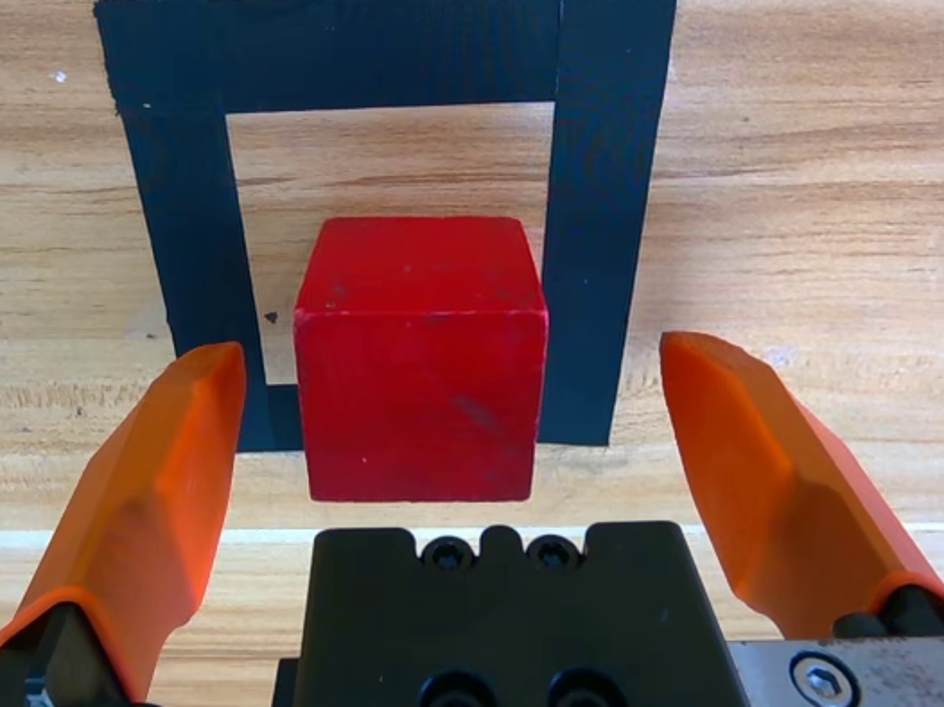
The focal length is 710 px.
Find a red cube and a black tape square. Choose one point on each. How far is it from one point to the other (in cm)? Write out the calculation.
Red cube: at (420, 359), depth ≈ 10.8 cm
Black tape square: at (377, 49), depth ≈ 12.7 cm
Offset across the image ≈ 5.6 cm
Depth offset = 12.7 - 10.8 = 1.9 cm
Total distance = sqrt(offset across the image^2 + depth offset^2) = sqrt(5.6^2 + 1.9^2) = 5.9 cm
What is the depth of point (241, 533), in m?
0.189
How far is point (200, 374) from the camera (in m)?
0.120
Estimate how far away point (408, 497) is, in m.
0.121
